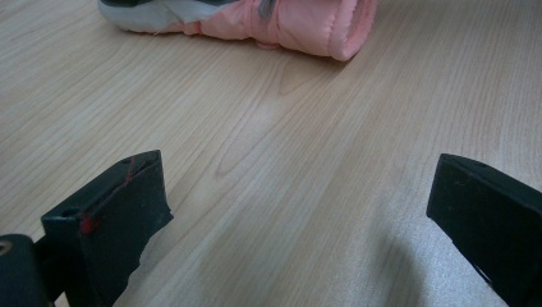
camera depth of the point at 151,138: 14.9 centimeters.
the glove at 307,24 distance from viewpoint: 15.0 centimeters.
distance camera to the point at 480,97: 14.4 centimeters.
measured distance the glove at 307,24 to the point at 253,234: 11.2 centimeters.
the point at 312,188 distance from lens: 12.4 centimeters.
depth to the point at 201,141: 14.4 centimeters.
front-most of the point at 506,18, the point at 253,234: The point at 253,234.
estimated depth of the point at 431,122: 13.8 centimeters.
